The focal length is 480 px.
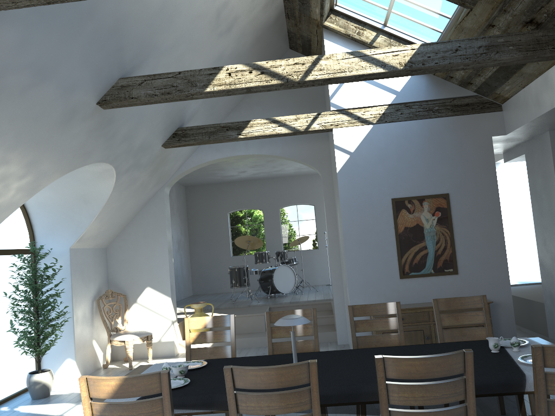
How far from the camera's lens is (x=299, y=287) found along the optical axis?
12.3 m

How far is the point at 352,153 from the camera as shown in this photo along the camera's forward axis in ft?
20.9

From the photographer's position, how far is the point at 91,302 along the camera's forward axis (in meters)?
7.15

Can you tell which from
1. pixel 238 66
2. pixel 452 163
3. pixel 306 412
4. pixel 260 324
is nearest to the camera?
pixel 306 412

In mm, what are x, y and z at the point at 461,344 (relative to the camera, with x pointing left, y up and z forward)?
(-1359, -1010, 3549)

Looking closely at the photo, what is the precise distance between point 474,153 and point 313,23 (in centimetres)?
276

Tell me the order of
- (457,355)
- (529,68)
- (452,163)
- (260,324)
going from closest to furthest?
1. (457,355)
2. (529,68)
3. (452,163)
4. (260,324)

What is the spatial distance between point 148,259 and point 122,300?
2.57 feet

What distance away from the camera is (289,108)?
25.5 ft

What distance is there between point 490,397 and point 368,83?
4638 mm

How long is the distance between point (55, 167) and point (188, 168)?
3081 millimetres

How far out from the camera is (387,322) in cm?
426

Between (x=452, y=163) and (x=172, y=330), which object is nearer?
(x=452, y=163)

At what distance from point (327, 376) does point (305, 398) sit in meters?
0.69

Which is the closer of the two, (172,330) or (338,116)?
(338,116)

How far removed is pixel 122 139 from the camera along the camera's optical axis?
5586 millimetres

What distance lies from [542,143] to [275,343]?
181 inches

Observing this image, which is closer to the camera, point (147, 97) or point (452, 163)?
point (147, 97)

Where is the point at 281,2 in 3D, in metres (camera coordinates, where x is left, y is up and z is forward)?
(-0.05, 2.69, 6.30)

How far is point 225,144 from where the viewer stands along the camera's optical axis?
7817 mm

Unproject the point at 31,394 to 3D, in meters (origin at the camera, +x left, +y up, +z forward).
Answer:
(2.97, -2.24, 5.79)

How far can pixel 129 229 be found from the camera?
25.7 ft

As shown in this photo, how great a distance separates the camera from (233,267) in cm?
1049
